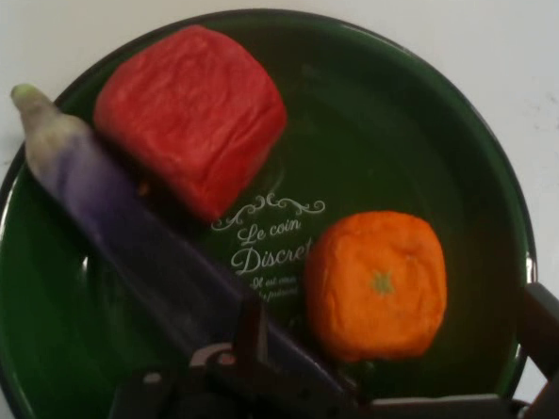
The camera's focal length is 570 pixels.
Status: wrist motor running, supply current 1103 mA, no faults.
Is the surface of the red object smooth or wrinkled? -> Wrinkled
How far is the spot at pixel <51, 224> from where the picture was taken? Measure in centimetres. Answer in a sentence. -> Relative to the camera, the spot at pixel <51, 224> sits at a depth of 25 centimeters.
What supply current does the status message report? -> The supply current is 1103 mA.
Let me check the distance from the purple eggplant @ <114, 222> to the green plate @ <434, 109>. Measure in centimetres. Answer in a sentence. -> A straight line from the purple eggplant @ <114, 222> to the green plate @ <434, 109> would be 14 centimeters long.
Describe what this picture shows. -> A long purple eggplant, a wrinkled red block-like object and a squarish orange fruit-like object lie on a round green plate, with dark gripper parts at the bottom edge.
How far apart are the spot at pixel <392, 217> and the red block @ <192, 113> in real space, point to point? Measure in centimetres. Answer in a sentence. -> The vector from the spot at pixel <392, 217> to the red block @ <192, 113> has a length of 9 centimeters.
I'd like the distance from the camera to the green plate @ <434, 109>. Measure in centimetres. Answer in a sentence. -> From the lens, the green plate @ <434, 109> is about 25 centimeters away.
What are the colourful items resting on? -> A round green plate
